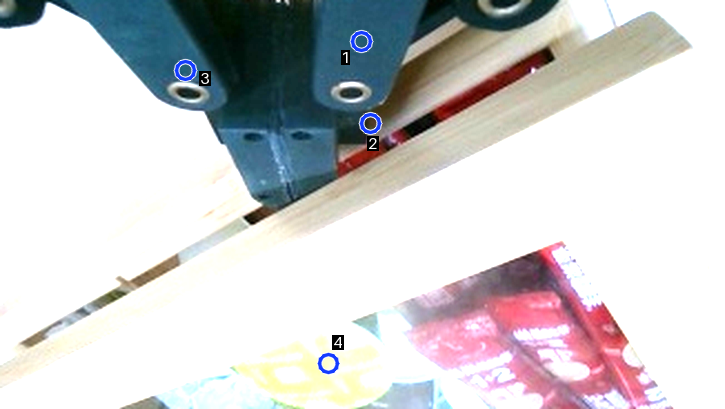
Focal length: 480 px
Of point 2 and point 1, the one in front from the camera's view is point 1.
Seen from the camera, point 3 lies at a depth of 64 millimetres.
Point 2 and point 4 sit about 86 millimetres from each other.
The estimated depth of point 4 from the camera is 149 millimetres.
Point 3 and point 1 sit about 24 millimetres from each other.
